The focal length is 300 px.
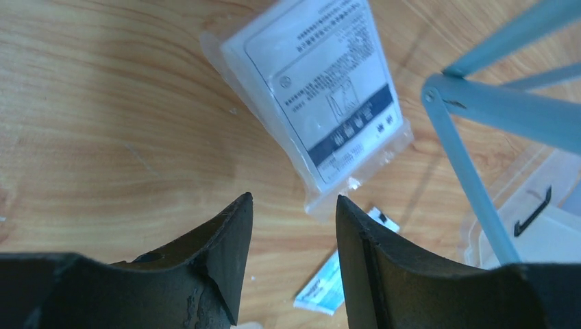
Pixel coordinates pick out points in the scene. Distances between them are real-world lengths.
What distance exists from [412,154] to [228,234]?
185mm

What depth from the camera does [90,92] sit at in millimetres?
111

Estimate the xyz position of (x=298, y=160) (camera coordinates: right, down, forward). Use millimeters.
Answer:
(1, -3, 152)

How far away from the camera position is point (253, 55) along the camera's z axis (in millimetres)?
117

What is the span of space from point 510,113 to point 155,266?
0.484ft

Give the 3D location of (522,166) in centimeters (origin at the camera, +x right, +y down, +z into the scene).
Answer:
(28.7, -0.1, 37.2)

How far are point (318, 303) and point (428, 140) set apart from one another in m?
0.165

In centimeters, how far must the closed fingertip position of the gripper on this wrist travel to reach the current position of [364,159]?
5.3

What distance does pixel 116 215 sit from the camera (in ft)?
0.446

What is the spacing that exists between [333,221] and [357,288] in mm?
123

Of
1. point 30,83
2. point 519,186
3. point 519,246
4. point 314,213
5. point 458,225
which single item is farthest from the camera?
point 519,246

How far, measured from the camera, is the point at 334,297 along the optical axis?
0.862ft

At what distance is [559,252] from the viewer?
1.399 ft

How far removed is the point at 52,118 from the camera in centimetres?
10.8

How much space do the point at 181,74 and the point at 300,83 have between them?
0.166 ft

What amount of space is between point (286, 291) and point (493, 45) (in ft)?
0.662

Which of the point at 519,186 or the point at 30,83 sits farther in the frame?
the point at 519,186

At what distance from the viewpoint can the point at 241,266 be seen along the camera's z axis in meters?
0.119

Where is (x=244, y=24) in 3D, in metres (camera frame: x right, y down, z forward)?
(-0.021, -0.058, 0.119)

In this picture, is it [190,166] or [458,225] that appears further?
[458,225]

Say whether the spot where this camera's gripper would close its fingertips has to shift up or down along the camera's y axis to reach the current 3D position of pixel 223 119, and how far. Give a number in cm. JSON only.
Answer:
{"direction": "up", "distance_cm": 4.1}

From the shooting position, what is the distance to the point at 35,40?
0.098 meters

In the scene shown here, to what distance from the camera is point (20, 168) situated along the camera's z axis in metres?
0.110

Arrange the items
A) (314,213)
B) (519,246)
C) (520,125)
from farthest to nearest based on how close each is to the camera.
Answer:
1. (519,246)
2. (314,213)
3. (520,125)

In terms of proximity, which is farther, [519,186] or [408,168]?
[519,186]

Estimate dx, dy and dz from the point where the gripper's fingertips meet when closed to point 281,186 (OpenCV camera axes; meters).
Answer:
(-0.007, -0.006, 0.031)

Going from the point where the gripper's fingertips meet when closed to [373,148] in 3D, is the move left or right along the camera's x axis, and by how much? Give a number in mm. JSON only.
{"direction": "right", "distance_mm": 47}
